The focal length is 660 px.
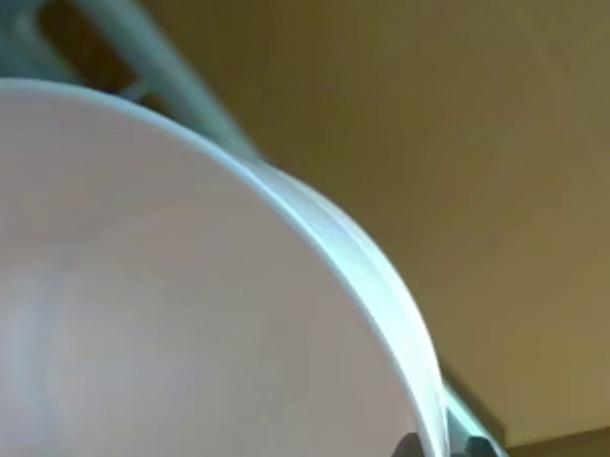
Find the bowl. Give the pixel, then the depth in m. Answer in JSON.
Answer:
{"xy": [53, 370], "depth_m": 0.162}

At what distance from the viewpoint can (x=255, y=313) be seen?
0.143 m

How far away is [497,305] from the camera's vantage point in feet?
1.369

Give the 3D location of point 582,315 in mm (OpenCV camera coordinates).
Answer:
(180, 57, 406)

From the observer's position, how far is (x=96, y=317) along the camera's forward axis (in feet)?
0.520

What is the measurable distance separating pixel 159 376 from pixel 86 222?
1.50 inches

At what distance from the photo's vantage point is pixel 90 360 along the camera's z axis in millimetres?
161

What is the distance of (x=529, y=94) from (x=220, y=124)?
15.9 centimetres

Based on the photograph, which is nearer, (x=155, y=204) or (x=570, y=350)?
(x=155, y=204)

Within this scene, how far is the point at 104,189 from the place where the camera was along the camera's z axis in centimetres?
14.0

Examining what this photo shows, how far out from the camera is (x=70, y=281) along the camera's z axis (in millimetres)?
157

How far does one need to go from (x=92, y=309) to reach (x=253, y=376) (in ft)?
0.129

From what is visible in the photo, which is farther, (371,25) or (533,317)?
(533,317)

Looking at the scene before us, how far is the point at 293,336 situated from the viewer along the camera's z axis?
14.0 cm

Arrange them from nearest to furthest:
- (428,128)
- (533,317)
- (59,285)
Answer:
(59,285)
(428,128)
(533,317)

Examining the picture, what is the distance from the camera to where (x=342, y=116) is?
1.153 ft

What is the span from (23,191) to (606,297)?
1.159 ft

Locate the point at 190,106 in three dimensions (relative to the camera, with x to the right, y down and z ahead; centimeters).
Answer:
(-3.8, -4.2, 23.7)
